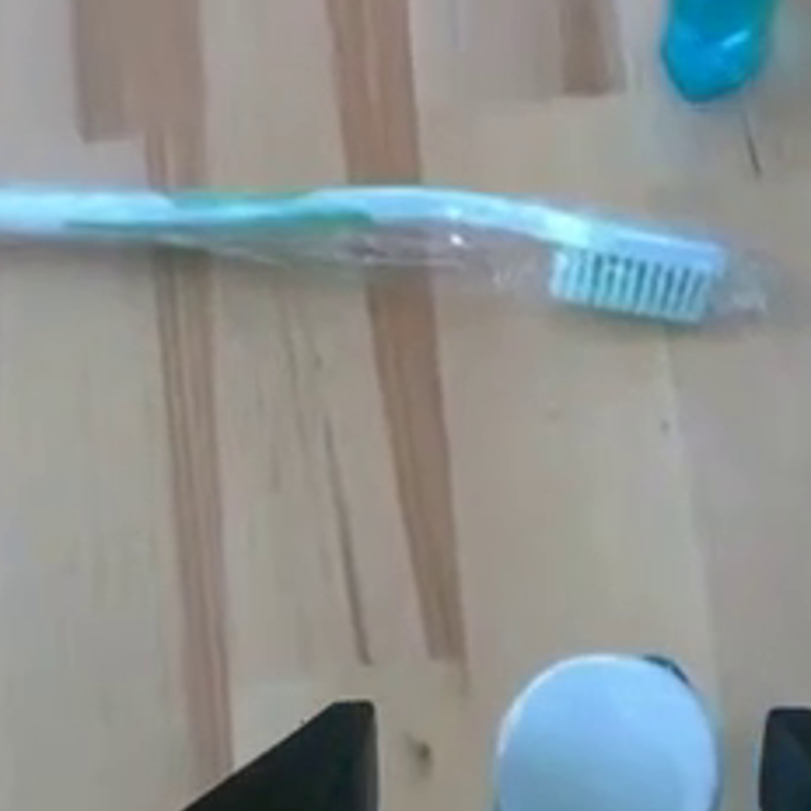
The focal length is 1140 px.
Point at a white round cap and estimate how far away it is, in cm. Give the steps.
Location: (599, 784)
Opposite edges: (498, 759), (714, 779)
Size in the image = √((714 - 498)² + (779 - 759)²) = 217 px
Real size ≈ 2.1 cm
Distance = focal length × real size / size in the image = 1140 × 2.1 / 217 = 11.0 cm
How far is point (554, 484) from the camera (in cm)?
21.1
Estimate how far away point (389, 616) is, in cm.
20.7
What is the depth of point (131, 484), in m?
0.216
